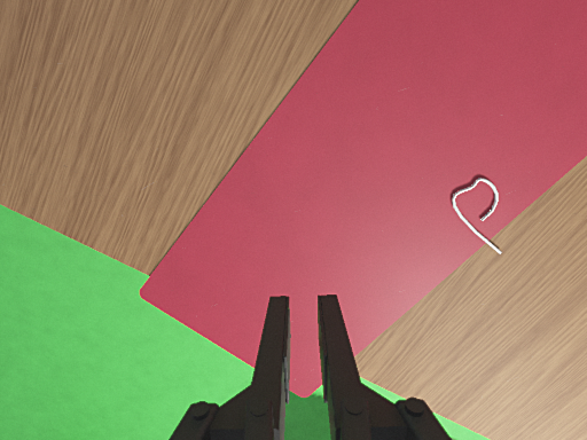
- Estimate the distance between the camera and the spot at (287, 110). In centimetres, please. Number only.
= 32.8
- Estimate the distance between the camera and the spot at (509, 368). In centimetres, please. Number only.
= 44.2
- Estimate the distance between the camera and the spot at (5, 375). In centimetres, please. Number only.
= 148.6
